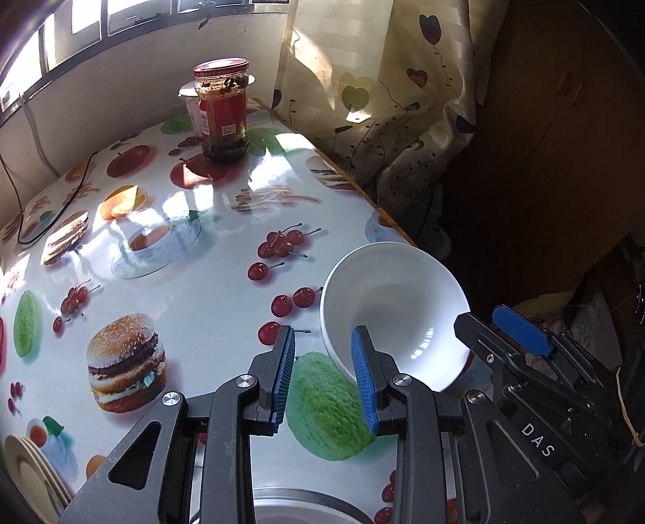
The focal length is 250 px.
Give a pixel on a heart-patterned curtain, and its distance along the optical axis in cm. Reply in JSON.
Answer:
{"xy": [383, 100], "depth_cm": 36.2}

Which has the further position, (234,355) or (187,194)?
(187,194)

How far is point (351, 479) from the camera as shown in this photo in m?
0.138

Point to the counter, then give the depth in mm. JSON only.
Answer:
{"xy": [225, 306], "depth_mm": 195}

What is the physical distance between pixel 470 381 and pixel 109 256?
39.1 cm

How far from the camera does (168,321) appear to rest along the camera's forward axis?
0.179 meters

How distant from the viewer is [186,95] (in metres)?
0.241

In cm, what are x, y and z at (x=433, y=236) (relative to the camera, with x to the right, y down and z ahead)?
(35.5, -10.6, 71.8)

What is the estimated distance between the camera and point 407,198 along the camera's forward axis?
0.477 m

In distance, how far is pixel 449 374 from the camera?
0.445 feet

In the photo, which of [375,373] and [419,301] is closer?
[375,373]

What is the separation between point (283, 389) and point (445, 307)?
141mm

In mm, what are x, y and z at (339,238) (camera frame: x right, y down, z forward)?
(19, -32, 246)

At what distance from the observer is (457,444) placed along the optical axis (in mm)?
58

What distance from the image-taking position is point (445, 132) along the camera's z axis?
382 millimetres

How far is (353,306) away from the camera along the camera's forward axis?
0.163 meters

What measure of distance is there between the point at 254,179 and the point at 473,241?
0.816 meters

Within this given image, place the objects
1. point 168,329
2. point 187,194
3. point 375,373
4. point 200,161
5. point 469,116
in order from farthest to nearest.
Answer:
point 469,116
point 200,161
point 187,194
point 168,329
point 375,373

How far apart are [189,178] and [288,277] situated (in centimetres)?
19.0
